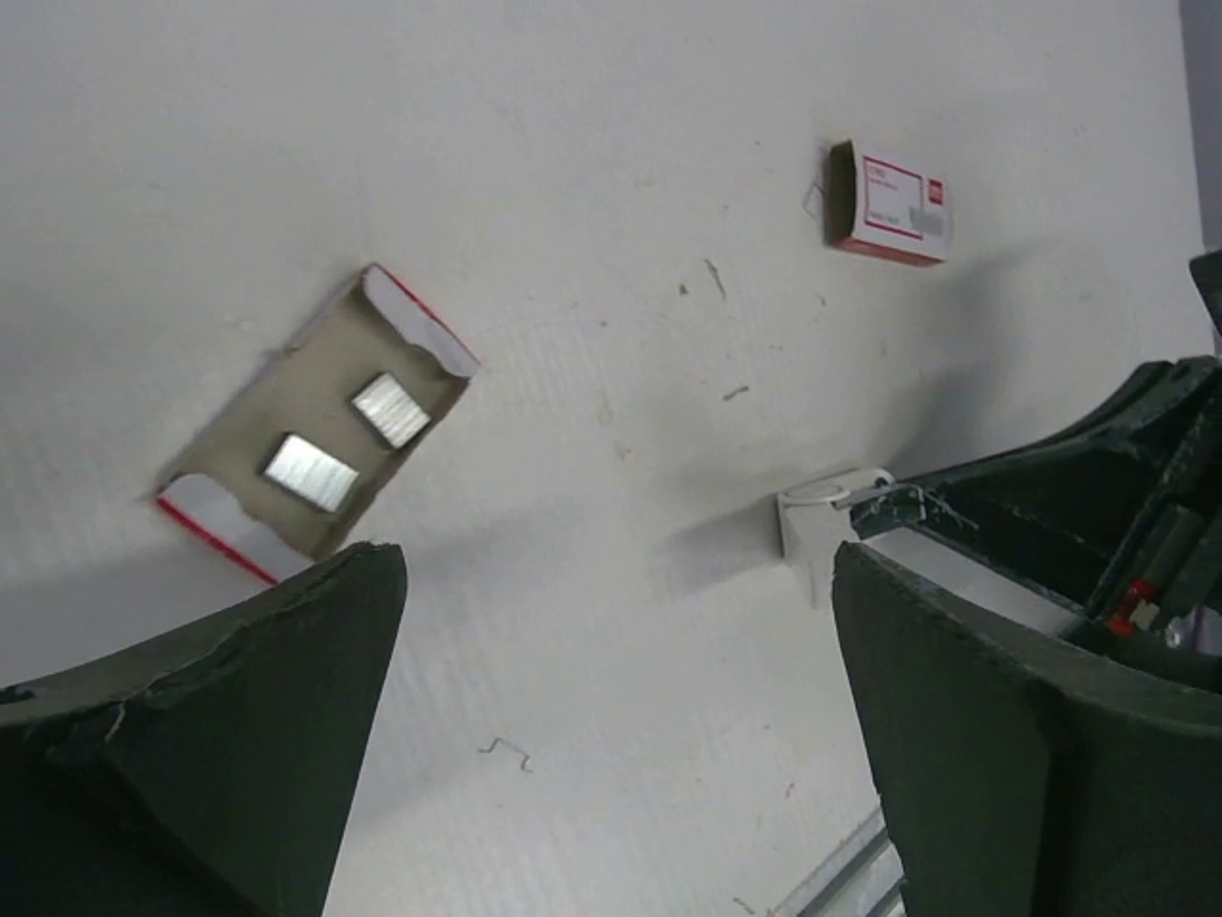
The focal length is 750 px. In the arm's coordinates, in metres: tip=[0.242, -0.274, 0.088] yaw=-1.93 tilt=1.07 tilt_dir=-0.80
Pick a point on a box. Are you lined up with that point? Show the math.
Box: pixel (226, 488)
Spot straight below the gripper: (457, 538)
Offset right in the image ~ -0.059 m
Offset up in the image ~ 0.013 m
Image right, in the arm's axes = (cos(yaw), sin(yaw)) = (cos(-1.93), sin(-1.93)) = (-0.352, -0.936)
Image up, in the arm's axes = (-sin(yaw), cos(yaw)) = (0.936, -0.352)
Move = offset right * image right + offset up * image up = -0.059 * (-0.352, -0.936) + 0.013 * (0.936, -0.352) = (0.033, 0.051) m
Target = tip + move = (0.242, -0.274) + (0.033, 0.051) = (0.275, -0.223) m
Distance to move = sqrt(0.033**2 + 0.051**2) = 0.061 m
Lined up (within 0.02 m)? 0.061 >= 0.02, so no
